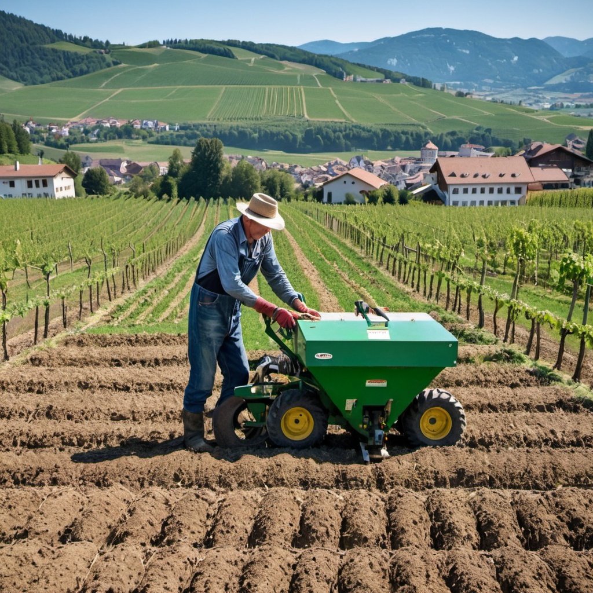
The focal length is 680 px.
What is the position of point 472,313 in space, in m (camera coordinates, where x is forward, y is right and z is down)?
(18.05, 4.65, 0.44)

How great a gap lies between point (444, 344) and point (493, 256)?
1744 centimetres

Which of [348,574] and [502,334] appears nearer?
[348,574]

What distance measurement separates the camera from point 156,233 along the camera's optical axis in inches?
1460

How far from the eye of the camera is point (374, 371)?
6680 millimetres

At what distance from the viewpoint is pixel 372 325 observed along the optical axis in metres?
6.84

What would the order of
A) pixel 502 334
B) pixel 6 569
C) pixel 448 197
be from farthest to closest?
pixel 448 197, pixel 502 334, pixel 6 569

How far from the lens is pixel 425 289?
65.8 feet

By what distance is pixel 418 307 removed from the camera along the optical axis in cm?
1755

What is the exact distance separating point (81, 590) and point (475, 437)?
4.50 metres

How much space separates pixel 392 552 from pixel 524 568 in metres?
0.93

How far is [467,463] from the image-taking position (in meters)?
6.57

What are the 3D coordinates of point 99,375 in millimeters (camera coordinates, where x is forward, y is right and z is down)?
(10109, -2904, 1168)

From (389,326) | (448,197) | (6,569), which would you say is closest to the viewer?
(6,569)

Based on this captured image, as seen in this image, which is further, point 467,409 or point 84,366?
point 84,366

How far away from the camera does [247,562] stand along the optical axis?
16.1 feet

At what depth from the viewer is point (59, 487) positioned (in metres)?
6.09

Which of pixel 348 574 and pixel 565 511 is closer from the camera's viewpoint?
pixel 348 574

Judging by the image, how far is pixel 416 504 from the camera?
5.76 meters

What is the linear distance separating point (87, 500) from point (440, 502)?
2997 mm

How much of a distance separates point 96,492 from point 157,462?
75 centimetres

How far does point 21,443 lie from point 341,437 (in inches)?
138

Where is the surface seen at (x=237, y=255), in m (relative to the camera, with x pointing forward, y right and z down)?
(6.72, -0.58, -0.40)
